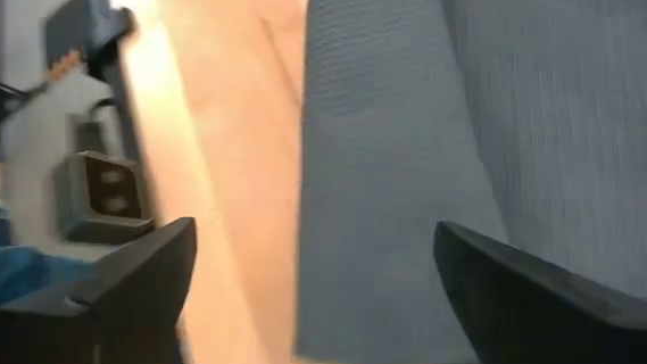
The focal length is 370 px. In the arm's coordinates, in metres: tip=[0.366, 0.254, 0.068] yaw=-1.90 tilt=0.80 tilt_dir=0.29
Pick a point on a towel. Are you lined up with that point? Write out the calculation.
Towel: at (465, 133)
Spot straight below the gripper: (380, 244)
Offset right in the picture ~ 0.038 m
Offset up in the picture ~ 0.045 m
Picture right, in the arm's axes = (cos(yaw), sin(yaw)) = (cos(-1.90), sin(-1.90)) = (-0.323, -0.946)
Picture up, in the arm's axes = (-sin(yaw), cos(yaw)) = (0.946, -0.323)
Move = offset right * picture right + offset up * picture up = 0.038 * (-0.323, -0.946) + 0.045 * (0.946, -0.323) = (0.030, -0.050) m
Goal = tip + move = (0.366, 0.254) + (0.030, -0.050) = (0.396, 0.204) m
Distance to move = sqrt(0.030**2 + (-0.050)**2) = 0.058 m
Lined up (within 0.02 m)? 0.058 >= 0.02, so no
